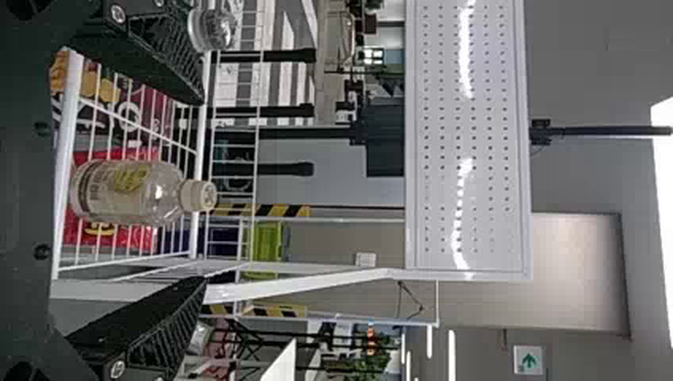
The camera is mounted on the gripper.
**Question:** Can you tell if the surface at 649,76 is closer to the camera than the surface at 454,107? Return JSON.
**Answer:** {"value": false}

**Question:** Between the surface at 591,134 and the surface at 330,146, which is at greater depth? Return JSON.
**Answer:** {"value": "surface at 330,146"}

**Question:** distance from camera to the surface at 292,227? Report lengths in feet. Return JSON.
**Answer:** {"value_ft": 7.2}

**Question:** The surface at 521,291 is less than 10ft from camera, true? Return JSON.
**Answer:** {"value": true}

